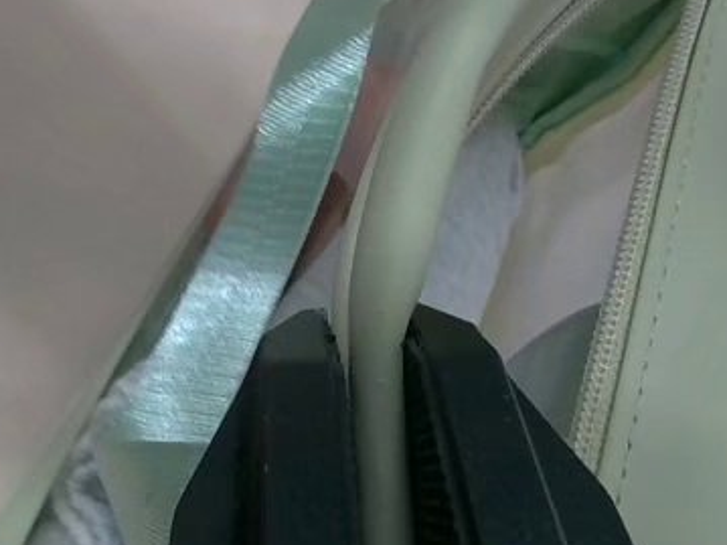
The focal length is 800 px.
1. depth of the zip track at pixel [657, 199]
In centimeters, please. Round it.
11cm
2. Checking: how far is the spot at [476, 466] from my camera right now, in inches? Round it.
3in
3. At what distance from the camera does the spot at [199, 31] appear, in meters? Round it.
0.27m
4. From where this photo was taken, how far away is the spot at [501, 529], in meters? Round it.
0.06m
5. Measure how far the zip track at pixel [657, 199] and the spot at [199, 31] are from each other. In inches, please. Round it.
8in
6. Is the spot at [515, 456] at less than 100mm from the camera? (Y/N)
Y
